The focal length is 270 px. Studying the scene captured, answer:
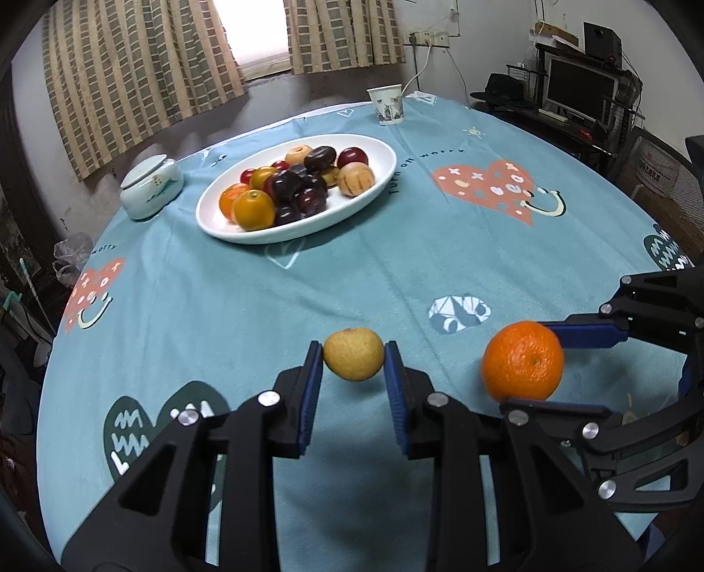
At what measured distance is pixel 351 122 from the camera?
510mm

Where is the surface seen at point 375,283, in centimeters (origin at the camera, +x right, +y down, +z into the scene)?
(1.8, 0.4, 20.9)

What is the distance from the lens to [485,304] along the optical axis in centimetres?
18.4

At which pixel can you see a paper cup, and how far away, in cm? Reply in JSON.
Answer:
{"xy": [386, 106], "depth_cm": 45.5}

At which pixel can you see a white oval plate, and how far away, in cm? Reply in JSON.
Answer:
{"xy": [379, 189], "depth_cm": 25.3}

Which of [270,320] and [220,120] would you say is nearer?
[270,320]

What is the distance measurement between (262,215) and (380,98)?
15.72 inches

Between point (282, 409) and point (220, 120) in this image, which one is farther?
point (220, 120)

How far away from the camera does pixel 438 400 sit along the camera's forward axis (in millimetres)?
77

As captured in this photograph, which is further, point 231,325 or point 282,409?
point 231,325

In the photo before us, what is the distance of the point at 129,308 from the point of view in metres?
0.225

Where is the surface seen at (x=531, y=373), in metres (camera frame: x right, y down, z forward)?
(0.084, 0.045, 0.101)

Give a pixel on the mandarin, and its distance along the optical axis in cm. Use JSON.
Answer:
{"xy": [522, 361], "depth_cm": 10.5}

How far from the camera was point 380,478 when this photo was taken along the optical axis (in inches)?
4.52

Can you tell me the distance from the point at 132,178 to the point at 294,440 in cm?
51.1

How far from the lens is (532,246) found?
0.217m

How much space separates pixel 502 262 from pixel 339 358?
17.1cm

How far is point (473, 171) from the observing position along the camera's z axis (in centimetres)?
31.1

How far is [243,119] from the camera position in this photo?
3.026 feet

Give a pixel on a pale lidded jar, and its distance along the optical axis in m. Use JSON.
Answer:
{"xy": [151, 187], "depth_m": 0.349}

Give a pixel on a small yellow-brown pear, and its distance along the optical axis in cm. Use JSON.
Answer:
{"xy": [353, 353], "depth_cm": 11.3}

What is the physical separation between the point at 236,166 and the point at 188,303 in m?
0.243
